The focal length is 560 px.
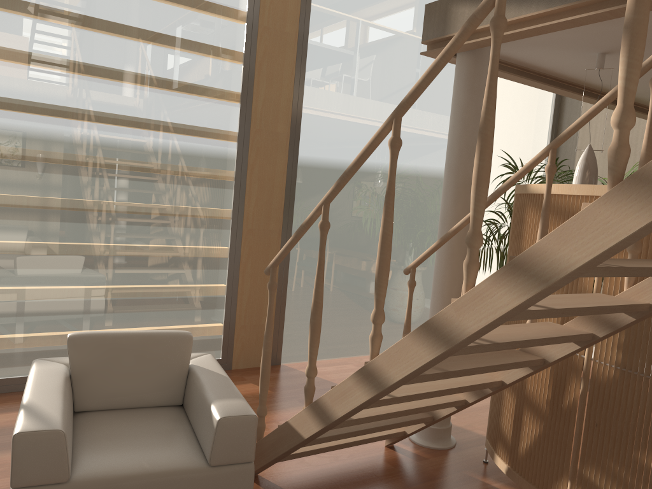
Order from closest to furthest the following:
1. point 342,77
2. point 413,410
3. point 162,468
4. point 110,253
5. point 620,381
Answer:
point 162,468 < point 620,381 < point 413,410 < point 110,253 < point 342,77

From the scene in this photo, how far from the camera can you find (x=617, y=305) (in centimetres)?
204

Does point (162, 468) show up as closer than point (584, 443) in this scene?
Yes

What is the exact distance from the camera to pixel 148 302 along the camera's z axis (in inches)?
165

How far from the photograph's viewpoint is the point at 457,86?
3382 mm

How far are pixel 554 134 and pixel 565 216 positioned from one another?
4317 millimetres

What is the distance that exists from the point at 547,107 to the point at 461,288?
3927 millimetres

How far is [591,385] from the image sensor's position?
2.53 m

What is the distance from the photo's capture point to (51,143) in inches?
146

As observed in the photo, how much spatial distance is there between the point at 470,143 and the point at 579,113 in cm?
370

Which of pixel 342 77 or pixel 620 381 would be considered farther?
pixel 342 77

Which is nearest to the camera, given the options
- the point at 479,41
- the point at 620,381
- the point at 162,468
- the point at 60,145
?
the point at 162,468

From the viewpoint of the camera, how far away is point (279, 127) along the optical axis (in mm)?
4609

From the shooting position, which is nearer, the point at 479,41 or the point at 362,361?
the point at 479,41

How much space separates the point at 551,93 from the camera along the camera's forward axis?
6.48m

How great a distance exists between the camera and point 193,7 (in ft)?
13.5

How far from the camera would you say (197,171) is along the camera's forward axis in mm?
4277

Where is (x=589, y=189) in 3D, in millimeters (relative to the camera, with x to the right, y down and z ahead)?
(1198, -250, 2563)

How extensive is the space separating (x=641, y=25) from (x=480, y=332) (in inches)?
35.7

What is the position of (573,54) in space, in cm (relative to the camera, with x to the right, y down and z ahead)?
(151, -116, 345)

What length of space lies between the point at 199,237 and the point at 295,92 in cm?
143

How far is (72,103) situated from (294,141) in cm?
171

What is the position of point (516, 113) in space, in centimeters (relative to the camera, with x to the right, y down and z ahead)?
(209, -143, 619)
